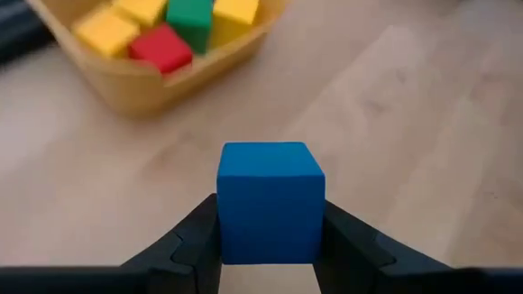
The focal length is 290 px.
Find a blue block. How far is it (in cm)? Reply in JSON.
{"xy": [271, 176], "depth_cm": 7.9}
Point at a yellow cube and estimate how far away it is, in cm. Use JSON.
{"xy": [103, 29], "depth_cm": 17.4}
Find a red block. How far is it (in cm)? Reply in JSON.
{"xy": [159, 47], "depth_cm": 17.8}
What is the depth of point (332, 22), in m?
0.271
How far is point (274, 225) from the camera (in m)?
0.083
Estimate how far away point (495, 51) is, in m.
0.300
